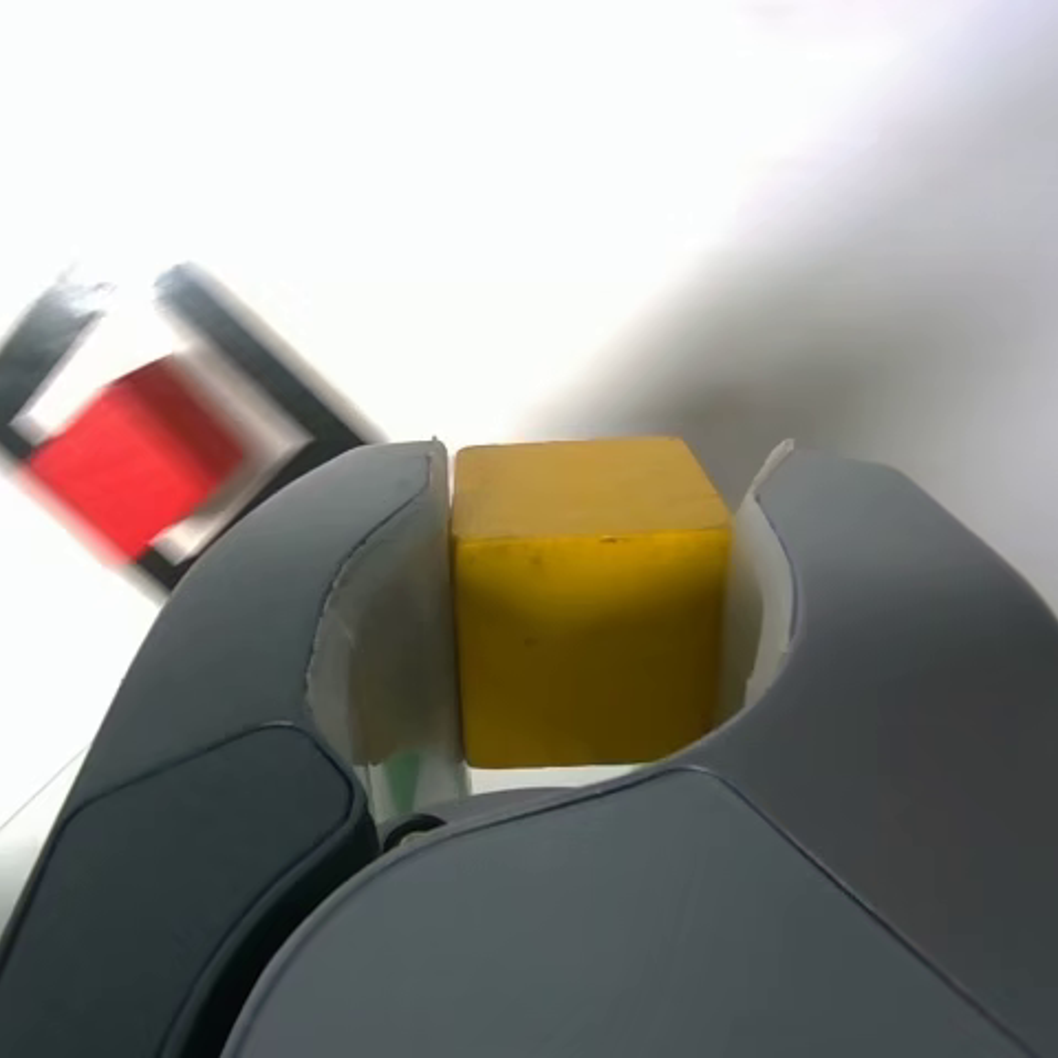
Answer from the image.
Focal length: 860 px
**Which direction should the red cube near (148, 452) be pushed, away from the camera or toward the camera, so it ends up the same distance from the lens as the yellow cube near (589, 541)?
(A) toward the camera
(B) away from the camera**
(A) toward the camera

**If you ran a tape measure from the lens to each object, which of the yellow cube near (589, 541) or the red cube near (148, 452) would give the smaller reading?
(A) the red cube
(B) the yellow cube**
(B) the yellow cube

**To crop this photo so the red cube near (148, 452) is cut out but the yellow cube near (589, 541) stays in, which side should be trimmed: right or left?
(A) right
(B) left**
(B) left

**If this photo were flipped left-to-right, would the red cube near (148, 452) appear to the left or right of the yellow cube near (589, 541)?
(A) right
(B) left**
(A) right

